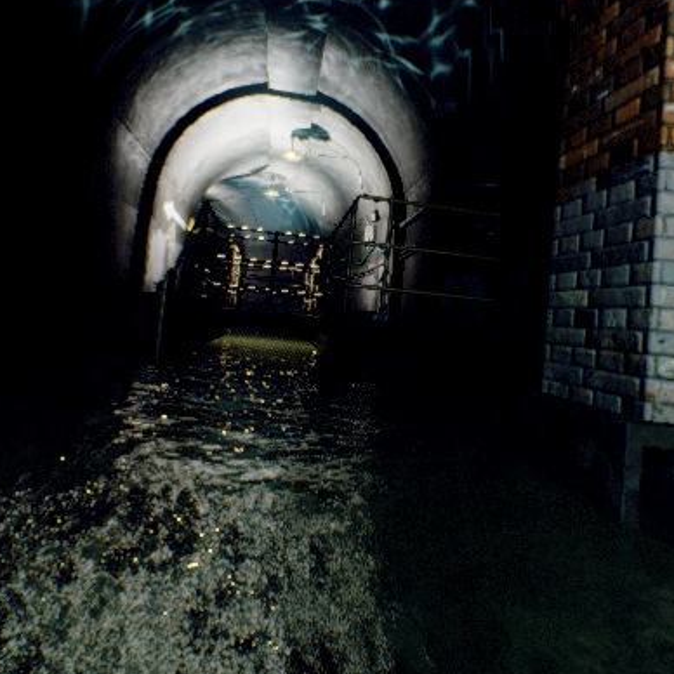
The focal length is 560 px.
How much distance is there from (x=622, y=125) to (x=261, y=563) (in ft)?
7.70

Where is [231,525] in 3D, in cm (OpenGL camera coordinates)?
(-41, -74, -238)

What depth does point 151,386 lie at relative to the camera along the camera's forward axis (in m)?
5.17

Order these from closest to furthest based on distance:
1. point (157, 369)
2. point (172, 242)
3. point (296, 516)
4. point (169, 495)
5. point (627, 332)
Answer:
point (627, 332), point (296, 516), point (169, 495), point (157, 369), point (172, 242)

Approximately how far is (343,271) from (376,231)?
3677 mm

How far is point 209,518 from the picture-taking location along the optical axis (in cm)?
244

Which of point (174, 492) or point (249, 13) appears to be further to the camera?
point (249, 13)

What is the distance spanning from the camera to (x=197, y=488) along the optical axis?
2.81m

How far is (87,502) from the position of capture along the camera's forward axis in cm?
253

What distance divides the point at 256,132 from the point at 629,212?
11.0 meters

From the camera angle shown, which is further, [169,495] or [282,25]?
[282,25]

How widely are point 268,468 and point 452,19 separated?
5.65m

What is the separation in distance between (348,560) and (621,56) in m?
2.49

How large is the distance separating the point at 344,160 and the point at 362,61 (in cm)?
459

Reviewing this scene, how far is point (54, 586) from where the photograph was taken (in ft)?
5.97

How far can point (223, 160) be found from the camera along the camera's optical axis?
13097 mm

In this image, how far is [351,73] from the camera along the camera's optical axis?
27.4 feet

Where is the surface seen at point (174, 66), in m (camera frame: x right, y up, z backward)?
(-2.27, 3.84, -7.75)

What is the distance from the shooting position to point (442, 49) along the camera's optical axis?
648 centimetres

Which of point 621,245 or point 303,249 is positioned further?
point 303,249

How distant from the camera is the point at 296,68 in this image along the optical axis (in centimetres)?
849

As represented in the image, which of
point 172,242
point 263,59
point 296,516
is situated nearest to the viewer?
point 296,516

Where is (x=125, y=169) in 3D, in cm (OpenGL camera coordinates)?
(-305, 250, -825)
